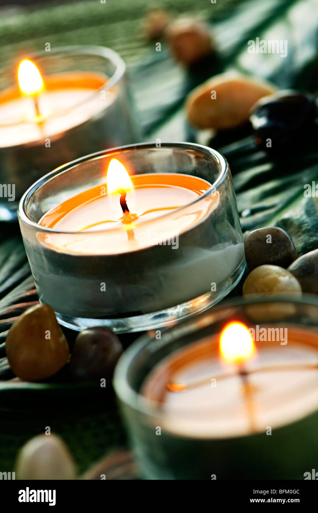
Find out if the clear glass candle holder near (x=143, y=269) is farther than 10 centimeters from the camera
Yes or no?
yes

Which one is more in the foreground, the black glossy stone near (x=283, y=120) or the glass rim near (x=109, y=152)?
the glass rim

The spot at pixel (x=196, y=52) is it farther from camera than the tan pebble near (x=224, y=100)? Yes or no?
yes

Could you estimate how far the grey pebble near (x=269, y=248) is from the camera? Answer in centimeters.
approx. 23.1 centimeters

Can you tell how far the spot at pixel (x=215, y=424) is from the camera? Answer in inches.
approx. 6.6 inches

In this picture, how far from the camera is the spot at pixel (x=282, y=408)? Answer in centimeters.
approx. 16.9 centimeters

